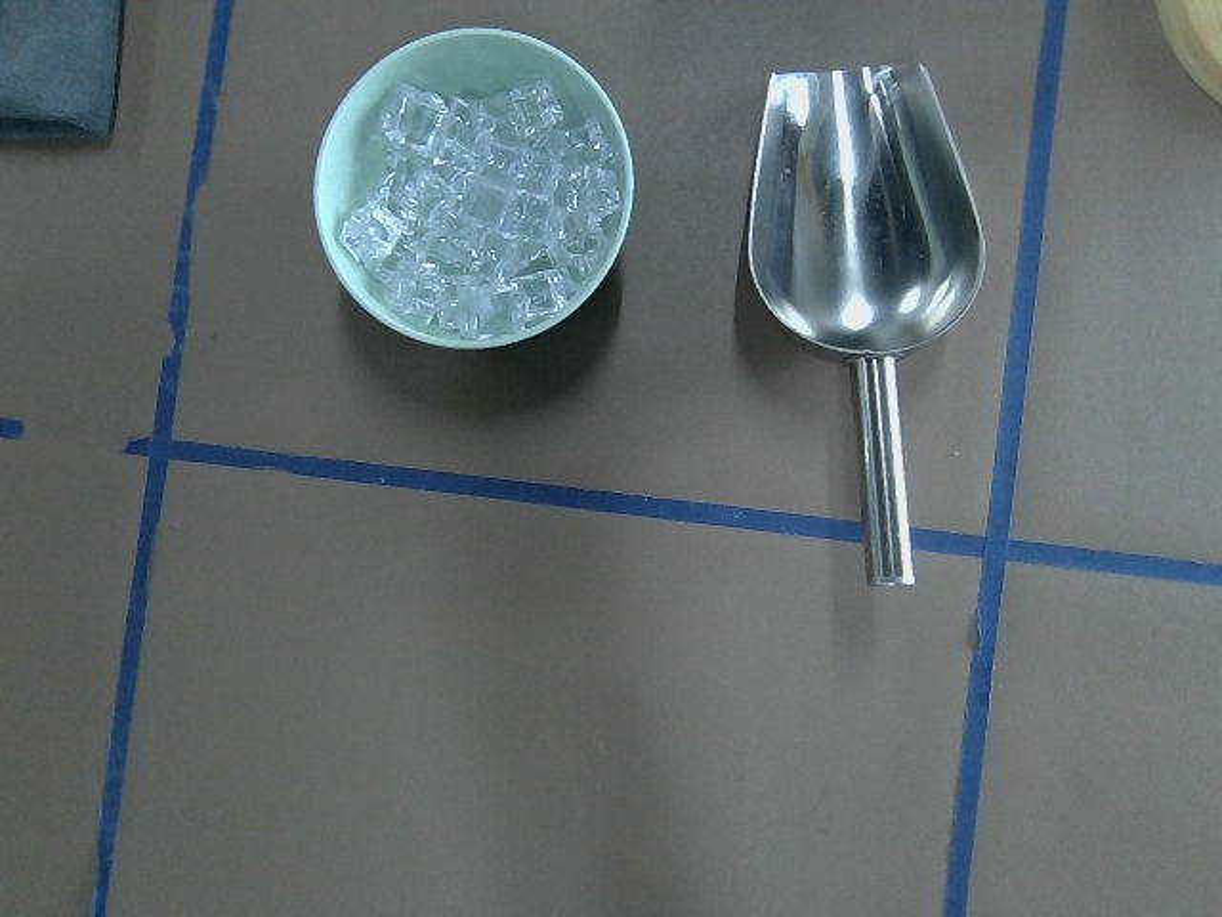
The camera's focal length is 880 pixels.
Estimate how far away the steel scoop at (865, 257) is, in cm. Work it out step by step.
Actual span ≈ 23.3 cm
Edges: (851, 69), (891, 585)
Span in pixels = √((891 - 851)² + (585 - 69)²) = 518 px
Distance from the camera = focal length × actual span / span in pixels = 880 × 23.3 / 518 = 39.6 cm
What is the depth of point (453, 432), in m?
0.42
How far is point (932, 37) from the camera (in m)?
0.41
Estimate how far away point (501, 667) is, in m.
0.42
